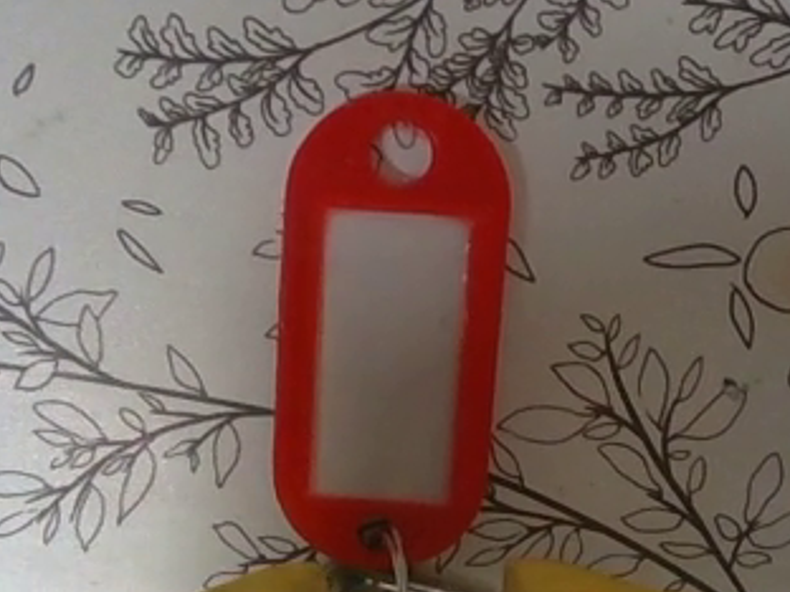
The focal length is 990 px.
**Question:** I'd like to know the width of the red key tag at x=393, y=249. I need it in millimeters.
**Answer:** Probably around 22 mm.

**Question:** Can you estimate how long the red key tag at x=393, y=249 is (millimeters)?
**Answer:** 49 mm.

